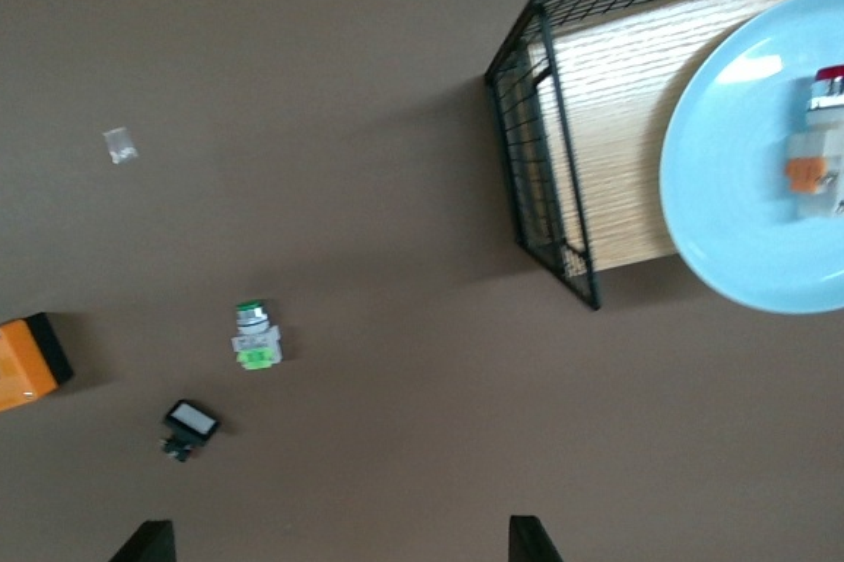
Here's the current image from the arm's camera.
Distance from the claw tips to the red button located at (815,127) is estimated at 354 millimeters.
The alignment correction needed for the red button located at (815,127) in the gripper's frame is 263 millimeters right and 158 millimeters up.
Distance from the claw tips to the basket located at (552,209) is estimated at 265 millimeters.
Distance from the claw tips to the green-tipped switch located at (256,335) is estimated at 402 millimeters.
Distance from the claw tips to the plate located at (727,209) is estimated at 326 millimeters.
